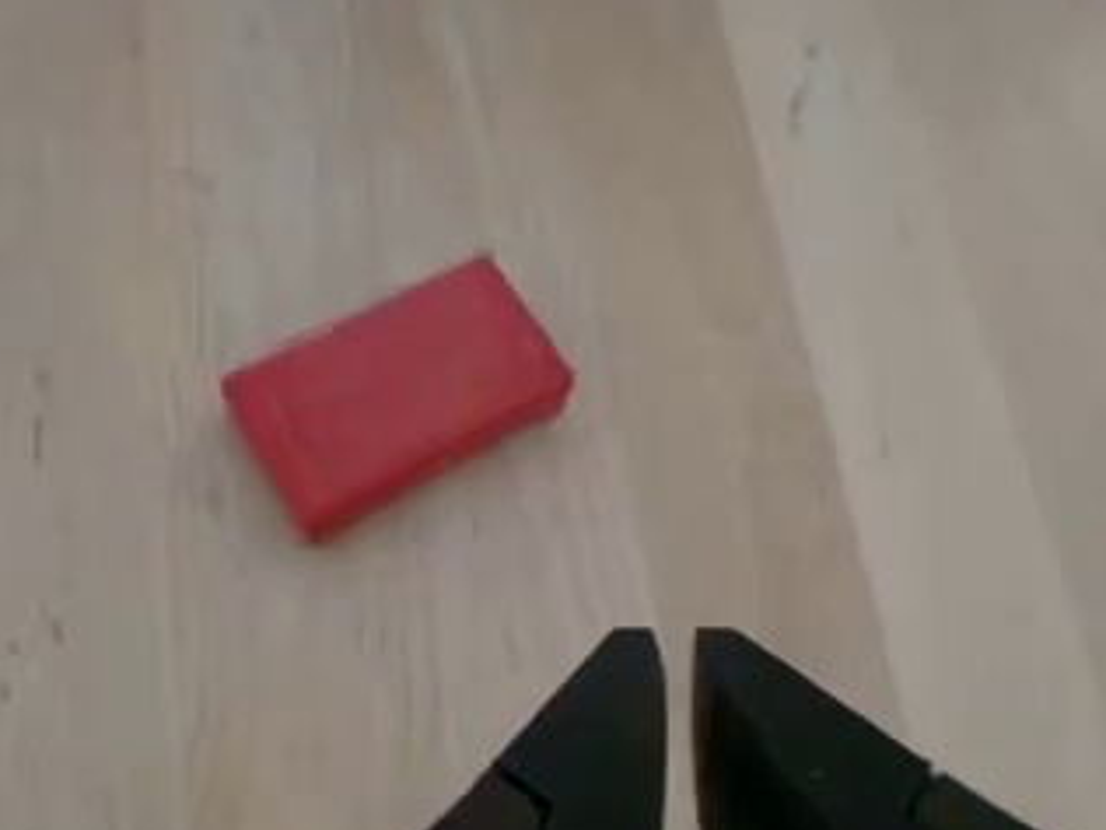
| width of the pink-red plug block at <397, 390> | 3.6 cm |
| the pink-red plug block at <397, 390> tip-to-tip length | 6.1 cm |
